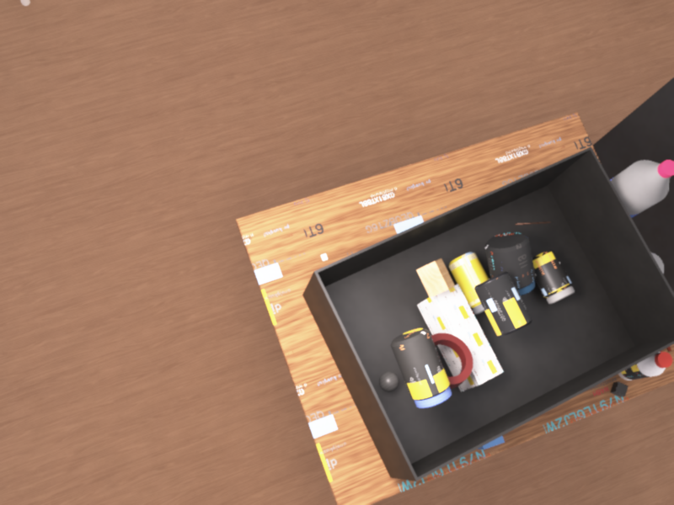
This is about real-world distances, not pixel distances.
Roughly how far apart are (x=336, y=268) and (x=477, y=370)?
0.347 m

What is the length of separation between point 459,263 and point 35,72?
1.726m

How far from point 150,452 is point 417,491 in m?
0.828

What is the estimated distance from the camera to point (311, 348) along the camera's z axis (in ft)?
5.266

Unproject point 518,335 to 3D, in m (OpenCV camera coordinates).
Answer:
(0.378, 0.173, 1.667)

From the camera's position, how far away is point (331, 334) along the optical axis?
1513 millimetres

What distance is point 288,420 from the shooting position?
248.9 cm

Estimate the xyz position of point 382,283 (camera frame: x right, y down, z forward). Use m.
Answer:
(0.093, 0.064, 1.655)

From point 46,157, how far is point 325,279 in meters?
1.432

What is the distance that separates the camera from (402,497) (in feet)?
8.134

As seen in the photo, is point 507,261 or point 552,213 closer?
point 507,261

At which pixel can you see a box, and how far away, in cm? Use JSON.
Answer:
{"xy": [464, 326], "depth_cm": 158.0}

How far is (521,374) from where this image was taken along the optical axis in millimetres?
1648

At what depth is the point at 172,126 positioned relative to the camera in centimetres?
267.0

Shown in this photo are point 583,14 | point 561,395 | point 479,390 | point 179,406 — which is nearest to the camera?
point 561,395

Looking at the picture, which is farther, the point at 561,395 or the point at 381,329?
the point at 381,329

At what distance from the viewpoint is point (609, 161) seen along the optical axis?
223.5 centimetres

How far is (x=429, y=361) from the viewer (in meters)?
1.413
